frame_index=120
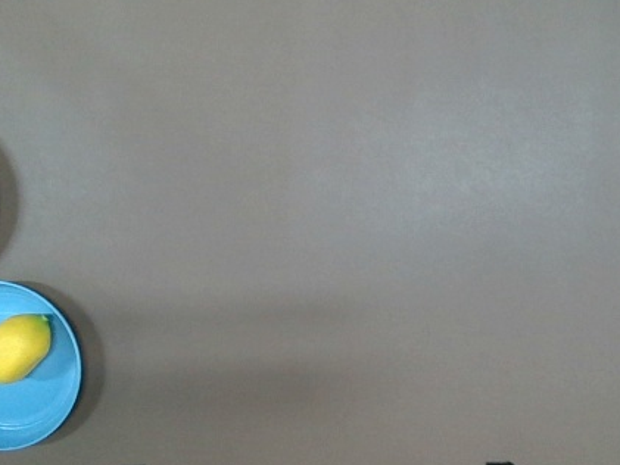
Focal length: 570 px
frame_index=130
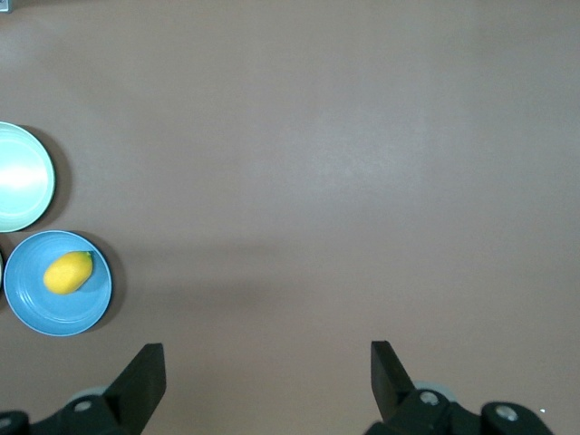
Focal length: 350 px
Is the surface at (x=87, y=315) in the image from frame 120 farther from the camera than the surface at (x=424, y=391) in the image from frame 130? yes
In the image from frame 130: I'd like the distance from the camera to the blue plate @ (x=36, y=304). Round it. around 66 centimeters
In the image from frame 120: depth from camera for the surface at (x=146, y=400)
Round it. around 68 centimeters
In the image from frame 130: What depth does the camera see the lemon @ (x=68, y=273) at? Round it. around 59 centimeters
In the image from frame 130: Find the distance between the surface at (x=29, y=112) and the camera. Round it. around 64 centimeters
